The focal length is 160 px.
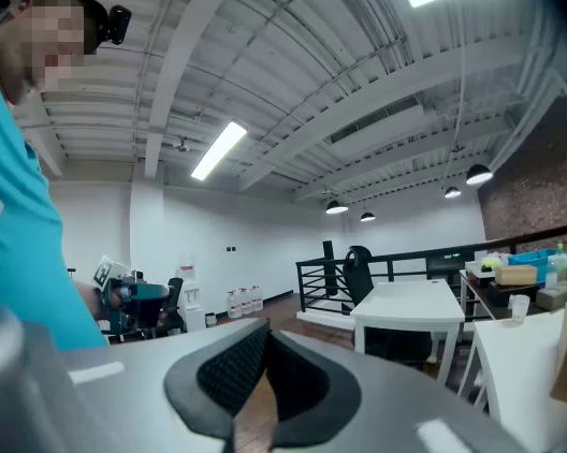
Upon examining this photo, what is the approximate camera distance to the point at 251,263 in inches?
146.72

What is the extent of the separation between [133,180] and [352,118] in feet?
13.136

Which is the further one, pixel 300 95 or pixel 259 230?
pixel 259 230

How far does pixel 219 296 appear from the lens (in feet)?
10.197

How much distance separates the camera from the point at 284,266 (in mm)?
4251

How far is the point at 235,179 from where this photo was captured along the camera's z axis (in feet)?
12.776

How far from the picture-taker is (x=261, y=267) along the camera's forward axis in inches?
151.75

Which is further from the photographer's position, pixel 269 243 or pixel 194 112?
pixel 269 243

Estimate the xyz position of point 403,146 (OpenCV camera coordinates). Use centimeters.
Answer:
(272.4, -181.6, 309.0)

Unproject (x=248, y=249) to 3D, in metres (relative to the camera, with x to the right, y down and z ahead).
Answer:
(-0.821, 0.543, 3.744)

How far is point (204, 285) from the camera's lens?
2.974 metres

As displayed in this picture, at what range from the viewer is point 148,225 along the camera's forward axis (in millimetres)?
2425

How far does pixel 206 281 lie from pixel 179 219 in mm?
1396

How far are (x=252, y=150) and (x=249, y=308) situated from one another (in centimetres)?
329.8

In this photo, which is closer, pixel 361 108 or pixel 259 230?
pixel 361 108

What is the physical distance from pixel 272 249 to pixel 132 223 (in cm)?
313.6

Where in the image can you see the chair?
[359, 275]

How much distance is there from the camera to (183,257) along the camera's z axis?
9.278 feet
